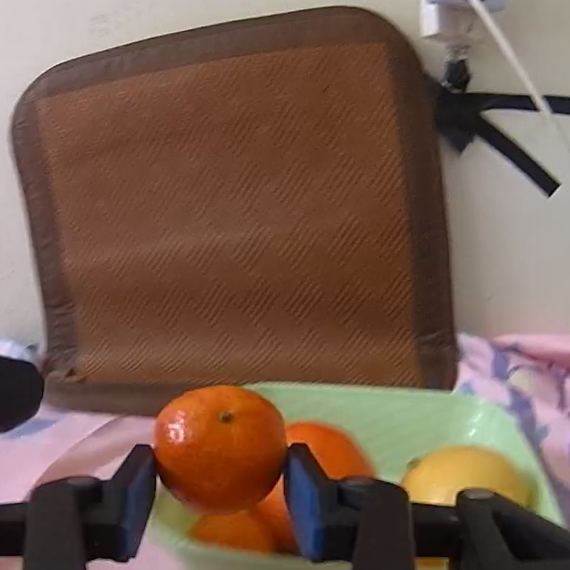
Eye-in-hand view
Q1. Applying a synthetic depth-of-field filter focused right near the lens, which would lose less detail, the yellow fruit seen at (448, 471) or the orange seen at (219, 438)?
A1. the orange

Q2. Which side of the yellow fruit seen at (448, 471) is the midpoint between the orange seen at (219, 438) and the yellow fruit seen at (448, 471), left or right?
A2. left

Q3. If the image were flipped horizontally, which would be further left, the yellow fruit seen at (448, 471) or the orange seen at (219, 438)?
A3. the yellow fruit

Q4. Cutting a taut straight cable from the camera to each object, which object, the yellow fruit seen at (448, 471) or the orange seen at (219, 438), gets the longer cable?
A4. the yellow fruit

